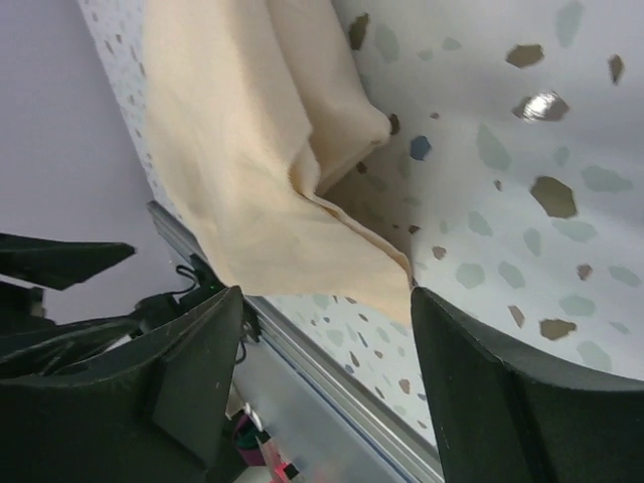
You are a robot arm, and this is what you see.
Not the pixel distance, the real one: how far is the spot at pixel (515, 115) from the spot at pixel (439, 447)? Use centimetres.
13.1
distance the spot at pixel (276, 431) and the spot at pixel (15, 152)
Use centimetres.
70.7
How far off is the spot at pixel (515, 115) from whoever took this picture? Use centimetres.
16.3
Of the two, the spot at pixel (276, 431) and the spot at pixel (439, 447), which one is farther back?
spot at pixel (276, 431)
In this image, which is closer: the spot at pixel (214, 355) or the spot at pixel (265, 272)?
spot at pixel (214, 355)
